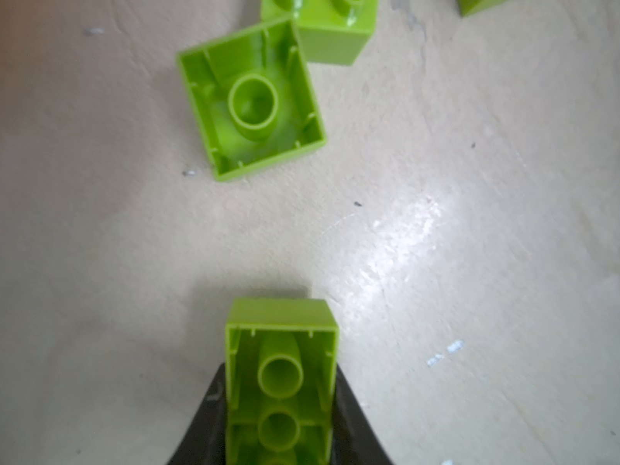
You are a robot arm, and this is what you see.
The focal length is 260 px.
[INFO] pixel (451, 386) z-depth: 0.115 m.
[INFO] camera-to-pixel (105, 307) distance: 0.088 m.
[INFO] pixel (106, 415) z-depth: 0.094 m.
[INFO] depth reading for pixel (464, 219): 0.105 m.
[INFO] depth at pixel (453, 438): 0.118 m.
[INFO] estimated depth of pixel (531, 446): 0.124 m.
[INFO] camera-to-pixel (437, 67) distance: 0.096 m.
